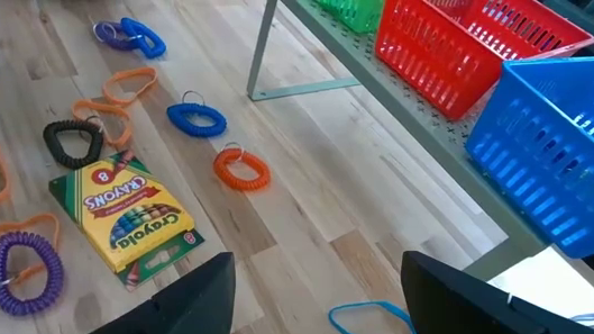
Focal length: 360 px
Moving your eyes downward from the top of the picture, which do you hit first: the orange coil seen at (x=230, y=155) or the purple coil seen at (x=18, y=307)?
The orange coil.
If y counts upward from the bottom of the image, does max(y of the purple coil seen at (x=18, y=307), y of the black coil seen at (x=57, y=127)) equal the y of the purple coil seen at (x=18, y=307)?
No.
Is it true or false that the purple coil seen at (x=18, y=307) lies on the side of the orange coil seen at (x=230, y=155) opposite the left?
False.
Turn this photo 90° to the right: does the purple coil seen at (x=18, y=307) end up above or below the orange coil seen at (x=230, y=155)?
Above.
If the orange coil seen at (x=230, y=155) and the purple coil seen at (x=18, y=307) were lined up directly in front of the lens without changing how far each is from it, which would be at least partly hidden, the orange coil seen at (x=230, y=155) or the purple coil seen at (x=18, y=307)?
The orange coil.
